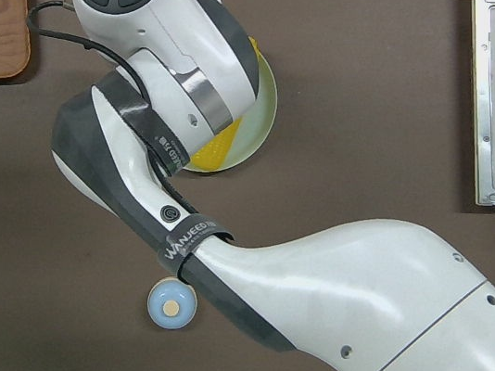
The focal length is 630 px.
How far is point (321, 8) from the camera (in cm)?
87.0
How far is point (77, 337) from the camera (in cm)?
82.5
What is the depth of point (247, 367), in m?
0.821
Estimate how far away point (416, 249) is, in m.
0.400
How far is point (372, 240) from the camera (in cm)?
40.5
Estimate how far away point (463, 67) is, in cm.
84.5
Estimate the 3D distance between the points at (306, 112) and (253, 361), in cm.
33.1
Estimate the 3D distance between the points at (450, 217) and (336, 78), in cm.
23.8
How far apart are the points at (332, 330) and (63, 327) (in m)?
0.519
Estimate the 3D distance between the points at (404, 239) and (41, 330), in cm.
57.1
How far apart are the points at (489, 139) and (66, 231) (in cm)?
56.4
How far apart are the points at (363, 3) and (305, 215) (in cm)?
30.0
